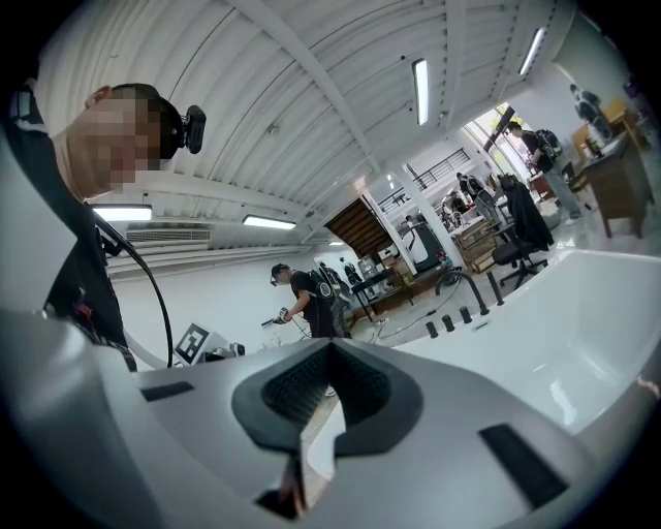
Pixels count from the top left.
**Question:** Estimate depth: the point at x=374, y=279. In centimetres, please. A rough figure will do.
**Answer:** Approximately 289 centimetres.

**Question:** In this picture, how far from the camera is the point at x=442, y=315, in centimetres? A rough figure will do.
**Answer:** Approximately 170 centimetres.

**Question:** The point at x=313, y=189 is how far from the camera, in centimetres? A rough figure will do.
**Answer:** Somewhere near 281 centimetres.

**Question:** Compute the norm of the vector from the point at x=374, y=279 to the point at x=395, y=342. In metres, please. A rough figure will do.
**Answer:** 1.30 metres

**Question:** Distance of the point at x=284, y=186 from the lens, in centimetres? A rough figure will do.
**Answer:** It's 233 centimetres away.

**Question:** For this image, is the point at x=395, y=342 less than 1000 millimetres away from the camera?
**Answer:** no

